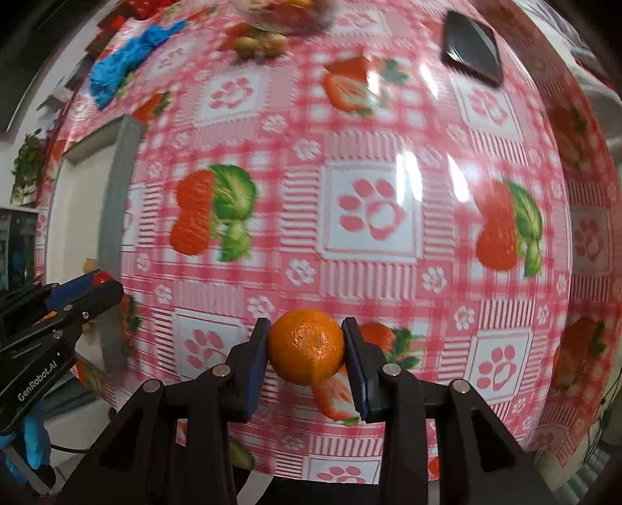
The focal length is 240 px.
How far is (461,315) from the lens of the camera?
151 millimetres

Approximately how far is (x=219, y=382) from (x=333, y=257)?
0.119 metres

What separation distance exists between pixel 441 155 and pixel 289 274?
0.154 metres

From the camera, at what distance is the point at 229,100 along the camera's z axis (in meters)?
0.185

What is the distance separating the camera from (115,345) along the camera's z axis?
193 mm

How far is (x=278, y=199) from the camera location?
0.175 m

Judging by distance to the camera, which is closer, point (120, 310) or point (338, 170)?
point (338, 170)

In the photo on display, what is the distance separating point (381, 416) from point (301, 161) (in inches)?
6.74

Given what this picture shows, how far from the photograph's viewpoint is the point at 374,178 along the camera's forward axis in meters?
0.162

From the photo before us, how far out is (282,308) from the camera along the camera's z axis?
0.174m

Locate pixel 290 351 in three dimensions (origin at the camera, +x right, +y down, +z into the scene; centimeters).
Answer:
(-0.6, 3.6, 9.5)

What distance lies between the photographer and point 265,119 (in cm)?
17.8

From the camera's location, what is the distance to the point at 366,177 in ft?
0.535

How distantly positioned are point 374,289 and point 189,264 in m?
0.150

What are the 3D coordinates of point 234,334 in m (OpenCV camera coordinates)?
(-0.056, 0.056, 0.181)

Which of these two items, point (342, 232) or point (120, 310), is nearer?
point (342, 232)

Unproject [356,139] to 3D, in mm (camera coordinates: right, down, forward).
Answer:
(40, -98, 164)

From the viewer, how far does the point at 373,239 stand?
162 millimetres

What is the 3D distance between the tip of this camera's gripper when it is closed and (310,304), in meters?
0.042

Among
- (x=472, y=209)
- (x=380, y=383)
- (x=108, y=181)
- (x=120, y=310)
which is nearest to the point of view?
(x=380, y=383)

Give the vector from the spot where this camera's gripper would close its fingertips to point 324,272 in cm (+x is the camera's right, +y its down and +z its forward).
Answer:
(1.3, -3.2, 3.9)

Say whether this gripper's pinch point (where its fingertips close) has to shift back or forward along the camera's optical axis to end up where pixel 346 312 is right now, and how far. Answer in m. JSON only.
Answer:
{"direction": "forward", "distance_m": 0.036}

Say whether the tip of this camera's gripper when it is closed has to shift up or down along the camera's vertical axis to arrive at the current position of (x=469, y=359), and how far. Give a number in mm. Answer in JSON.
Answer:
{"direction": "down", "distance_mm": 40}

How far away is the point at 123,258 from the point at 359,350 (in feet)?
0.822

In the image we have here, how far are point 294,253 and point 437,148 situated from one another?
14.3 cm

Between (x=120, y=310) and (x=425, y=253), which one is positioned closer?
(x=425, y=253)

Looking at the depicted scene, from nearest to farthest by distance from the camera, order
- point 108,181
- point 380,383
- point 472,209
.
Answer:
point 380,383 < point 472,209 < point 108,181
